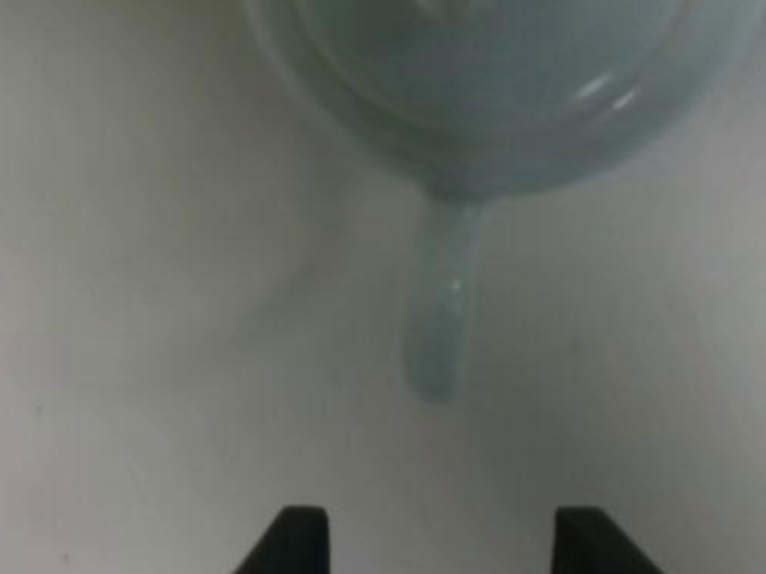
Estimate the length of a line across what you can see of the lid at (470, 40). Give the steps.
Real size ≈ 6.7 cm
Opposite edges: (312, 40), (666, 40)
Size in pixels = 666 - 312 = 354 px
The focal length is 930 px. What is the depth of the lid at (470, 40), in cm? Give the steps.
Depth = focal length · real size / size in pixels = 930 · 6.7 / 354 = 17.6 cm
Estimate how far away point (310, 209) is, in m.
0.195
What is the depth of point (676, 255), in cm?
18.5
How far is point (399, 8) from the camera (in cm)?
17.6
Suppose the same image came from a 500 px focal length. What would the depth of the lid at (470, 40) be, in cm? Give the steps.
Depth = focal length · real size / size in pixels = 500 · 6.7 / 354 = 9.5 cm
